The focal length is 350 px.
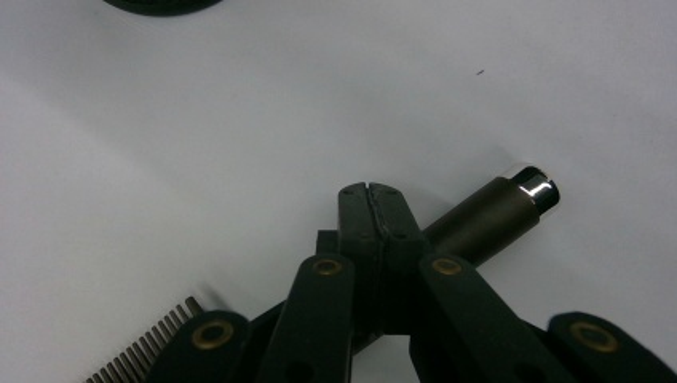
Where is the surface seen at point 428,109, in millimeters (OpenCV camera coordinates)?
(34, -31, 129)

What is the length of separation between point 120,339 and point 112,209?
45mm

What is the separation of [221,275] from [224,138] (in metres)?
0.050

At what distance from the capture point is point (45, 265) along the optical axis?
0.400 ft

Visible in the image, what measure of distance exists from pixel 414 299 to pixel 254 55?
0.352 ft

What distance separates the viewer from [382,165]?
0.127 meters

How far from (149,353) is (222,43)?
0.378 feet

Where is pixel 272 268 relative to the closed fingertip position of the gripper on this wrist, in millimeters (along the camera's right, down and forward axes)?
(-32, 19, 9)

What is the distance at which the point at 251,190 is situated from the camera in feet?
0.411

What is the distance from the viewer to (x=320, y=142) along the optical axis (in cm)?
12.8

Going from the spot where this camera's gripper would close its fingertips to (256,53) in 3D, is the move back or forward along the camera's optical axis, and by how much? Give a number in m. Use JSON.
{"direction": "forward", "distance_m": 0.020}

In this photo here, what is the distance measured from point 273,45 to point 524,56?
0.096m

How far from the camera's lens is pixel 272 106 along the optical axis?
0.130m

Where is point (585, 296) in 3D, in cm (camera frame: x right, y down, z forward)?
(8.7, 3.6, 12.0)

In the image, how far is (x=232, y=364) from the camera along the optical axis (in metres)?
0.048

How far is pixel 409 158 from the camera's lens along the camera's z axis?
0.127m

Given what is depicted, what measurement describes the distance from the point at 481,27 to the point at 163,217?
0.139 metres

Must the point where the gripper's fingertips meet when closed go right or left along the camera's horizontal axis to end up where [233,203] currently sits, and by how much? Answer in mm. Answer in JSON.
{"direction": "left", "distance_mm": 46}

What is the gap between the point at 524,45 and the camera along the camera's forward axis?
0.132 meters

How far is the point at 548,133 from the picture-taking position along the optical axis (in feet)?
0.420

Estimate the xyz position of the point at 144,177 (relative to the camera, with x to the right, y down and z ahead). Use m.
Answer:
(-0.070, -0.005, 0.126)

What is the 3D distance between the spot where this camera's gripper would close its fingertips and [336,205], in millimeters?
16
